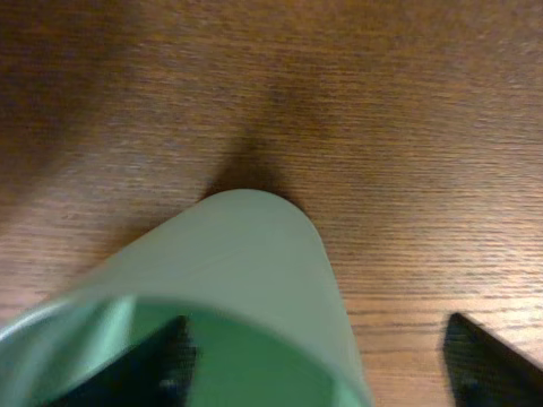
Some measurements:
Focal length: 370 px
From the end effector fingertips to the mint cup it is 3.8 cm.
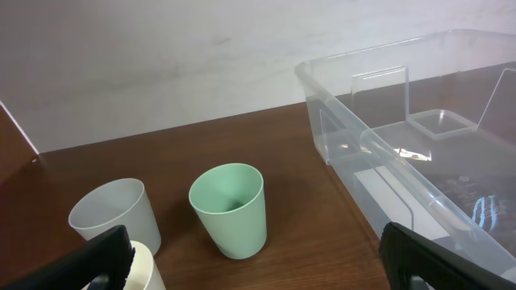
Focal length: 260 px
From the end effector fingertips to the mint cup near (226, 197) it is 22.2 cm.
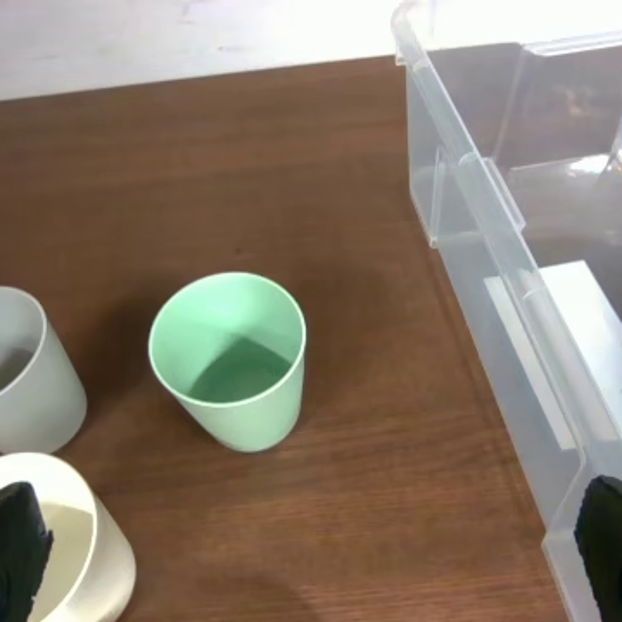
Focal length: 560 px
From the end effector fingertips to the mint cup it is 24.3 cm.
